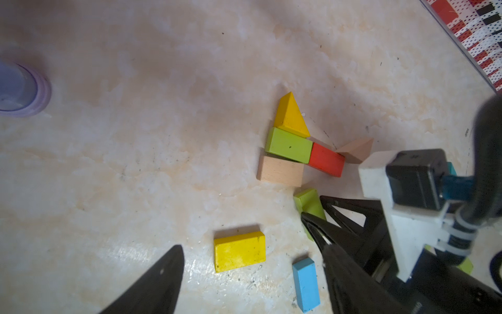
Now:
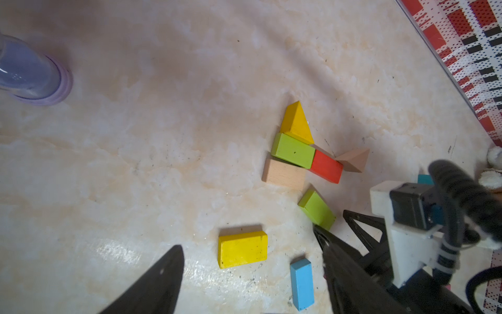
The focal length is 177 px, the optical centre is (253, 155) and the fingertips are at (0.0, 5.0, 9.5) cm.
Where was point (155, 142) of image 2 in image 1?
[141, 146]
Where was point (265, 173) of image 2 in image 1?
[259, 171]
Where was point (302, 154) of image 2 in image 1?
[298, 149]
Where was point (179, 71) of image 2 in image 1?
[161, 71]
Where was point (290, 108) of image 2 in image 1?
[282, 101]
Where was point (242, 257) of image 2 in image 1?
[239, 260]
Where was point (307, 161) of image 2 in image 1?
[304, 156]
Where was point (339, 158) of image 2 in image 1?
[340, 150]
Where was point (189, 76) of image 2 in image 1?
[173, 74]
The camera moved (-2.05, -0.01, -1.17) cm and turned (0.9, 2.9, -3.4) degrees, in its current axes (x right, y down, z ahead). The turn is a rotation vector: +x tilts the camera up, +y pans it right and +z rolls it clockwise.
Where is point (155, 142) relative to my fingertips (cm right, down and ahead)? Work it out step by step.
In image 1: (141, 146)
Lens distortion: small
With the camera's turn undone = (141, 146) rotated by (-0.9, -2.9, 3.4) degrees = (129, 141)
Disparity in x = 129 - 155 = -26 px
Pixels from centre = 129 - 253 = -124 px
Depth = (focal length × move right - pixels from centre × move ahead) / disparity = (177 × (-2.05) - (-124) × (-1.17)) / (-26) = (-362.85 - 145.08) / (-26) = -507.93 / (-26) = 19.5 cm
Right of the camera = (x - centre x) × depth / focal length = (155 - 253) × 19.5 / 177 = -10.8 cm
Down from the camera = (y - centre y) × depth / focal length = (142 - 155) × 19.5 / 177 = -1.4 cm
From the fingertips = (right, down, depth) - fingertips = (-10.8, -1.4, 19.5) - (0.0, 5.0, 9.5) = (-10.8, -6.4, 10.0) cm
Between the fingers? no
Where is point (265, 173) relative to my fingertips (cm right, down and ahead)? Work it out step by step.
In image 1: (259, 171)
Lens distortion: small
With the camera's turn undone = (259, 171) rotated by (-0.9, -2.9, 3.4) degrees = (249, 174)
Disparity in x = 249 - 265 = -16 px
Pixels from centre = 249 - 253 = -4 px
Depth = (focal length × move right - pixels from centre × move ahead) / disparity = (177 × (-2.05) - (-4) × (-1.17)) / (-16) = (-362.85 - 4.68) / (-16) = -367.53 / (-16) = 23.0 cm
Right of the camera = (x - centre x) × depth / focal length = (265 - 253) × 23.0 / 177 = 1.6 cm
Down from the camera = (y - centre y) × depth / focal length = (173 - 155) × 23.0 / 177 = 2.3 cm
From the fingertips = (right, down, depth) - fingertips = (1.6, 2.3, 23.0) - (0.0, 5.0, 9.5) = (1.6, -2.7, 13.5) cm
Between the fingers? no
